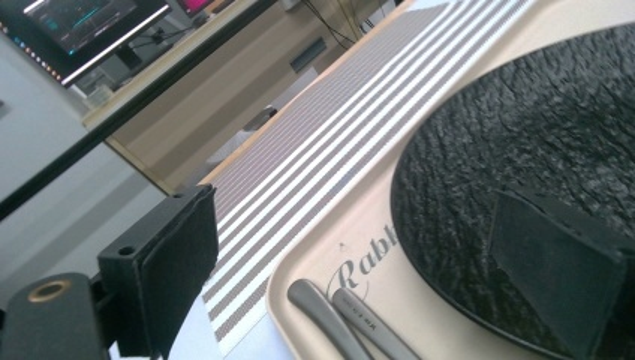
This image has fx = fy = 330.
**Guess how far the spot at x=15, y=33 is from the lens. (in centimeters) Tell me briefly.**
Looking through the camera, the spot at x=15, y=33 is about 131.5 cm away.

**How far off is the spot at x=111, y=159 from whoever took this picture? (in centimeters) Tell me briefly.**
The estimated depth of the spot at x=111, y=159 from the camera is 122.7 cm.

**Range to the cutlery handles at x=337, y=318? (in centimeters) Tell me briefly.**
The depth of the cutlery handles at x=337, y=318 is 18.2 cm.

